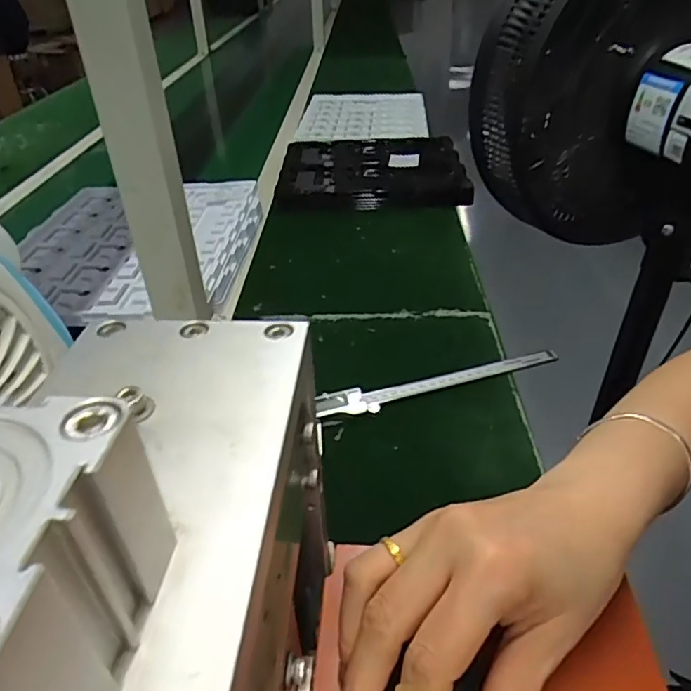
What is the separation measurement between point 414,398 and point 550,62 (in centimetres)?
33.0

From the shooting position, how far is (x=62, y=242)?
772 millimetres

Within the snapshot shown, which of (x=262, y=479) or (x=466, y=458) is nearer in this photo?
(x=262, y=479)

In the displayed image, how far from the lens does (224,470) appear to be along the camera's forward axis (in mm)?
144

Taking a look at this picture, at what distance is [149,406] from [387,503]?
339mm

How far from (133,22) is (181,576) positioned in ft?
1.292

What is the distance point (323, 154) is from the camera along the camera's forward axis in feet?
3.436

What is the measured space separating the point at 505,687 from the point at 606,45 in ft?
1.836

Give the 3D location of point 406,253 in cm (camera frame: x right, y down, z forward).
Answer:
(8.5, -12.6, 77.5)

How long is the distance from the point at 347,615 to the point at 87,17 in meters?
0.403

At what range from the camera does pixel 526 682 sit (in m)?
0.205

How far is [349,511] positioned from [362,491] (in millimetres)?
20

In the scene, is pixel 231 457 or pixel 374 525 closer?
pixel 231 457

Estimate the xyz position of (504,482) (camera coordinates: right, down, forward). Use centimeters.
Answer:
(13.0, 11.2, 46.1)

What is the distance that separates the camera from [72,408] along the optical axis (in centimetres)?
10.4

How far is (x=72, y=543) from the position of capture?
0.084 metres

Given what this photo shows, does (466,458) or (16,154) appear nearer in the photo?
(466,458)

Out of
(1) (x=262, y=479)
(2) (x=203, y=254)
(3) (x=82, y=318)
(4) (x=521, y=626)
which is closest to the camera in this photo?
(1) (x=262, y=479)

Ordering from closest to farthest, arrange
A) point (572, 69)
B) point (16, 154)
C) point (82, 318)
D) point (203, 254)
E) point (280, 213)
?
point (572, 69) → point (82, 318) → point (203, 254) → point (280, 213) → point (16, 154)

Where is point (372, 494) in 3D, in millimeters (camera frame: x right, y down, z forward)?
(23, 125, 473)

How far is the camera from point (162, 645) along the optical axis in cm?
10.9

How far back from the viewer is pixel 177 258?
483mm

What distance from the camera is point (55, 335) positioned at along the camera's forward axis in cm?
39.9
